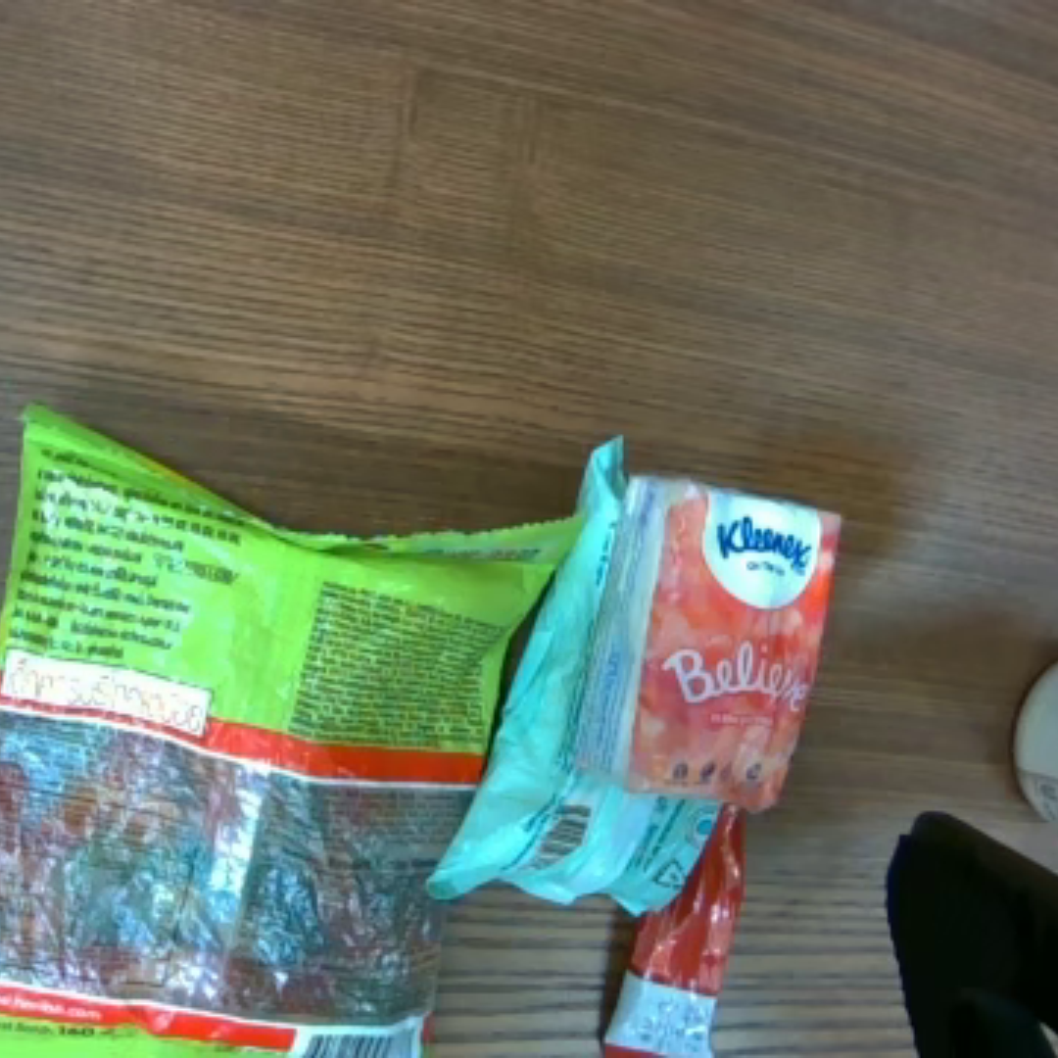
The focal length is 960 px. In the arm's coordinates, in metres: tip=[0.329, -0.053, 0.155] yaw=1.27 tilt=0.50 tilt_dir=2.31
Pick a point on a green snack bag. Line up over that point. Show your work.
Green snack bag: at (236, 715)
Spot straight below the gripper: (261, 650)
Offset right in the image ≈ -0.005 m
Offset up in the image ≈ -0.016 m
Image right, in the arm's axes = (cos(yaw), sin(yaw)) = (cos(1.27), sin(1.27)) = (0.296, 0.955)
Image up, in the arm's axes = (-sin(yaw), cos(yaw)) = (-0.955, 0.296)
Move = offset right × image right + offset up × image up = -0.005 × (0.296, 0.955) + (-0.016) × (-0.955, 0.296) = (0.014, -0.010) m
Goal = tip + move = (0.329, -0.053) + (0.014, -0.010) = (0.343, -0.063) m
Distance to move = √(0.014² + (-0.010)²) = 0.017 m
Lined up already (within 0.02 m)? 0.017 < 0.02, so yes
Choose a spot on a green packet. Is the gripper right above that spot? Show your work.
Green packet: at (565, 836)
Spot straight below the gripper: (261, 650)
Offset right in the image ≈ 0.077 m
Offset up in the image ≈ -0.049 m
Image right, in the arm's axes = (cos(yaw), sin(yaw)) = (cos(1.27), sin(1.27)) = (0.296, 0.955)
Image up, in the arm's axes = (-sin(yaw), cos(yaw)) = (-0.955, 0.296)
Move = offset right × image right + offset up × image up = 0.077 × (0.296, 0.955) + (-0.049) × (-0.955, 0.296) = (0.070, 0.059) m
Goal = tip + move = (0.329, -0.053) + (0.070, 0.059) = (0.399, 0.006) m
Distance to move = √(0.070² + 0.059²) = 0.092 m
Lined up (within 0.02 m)? 0.092 ≥ 0.02, so no
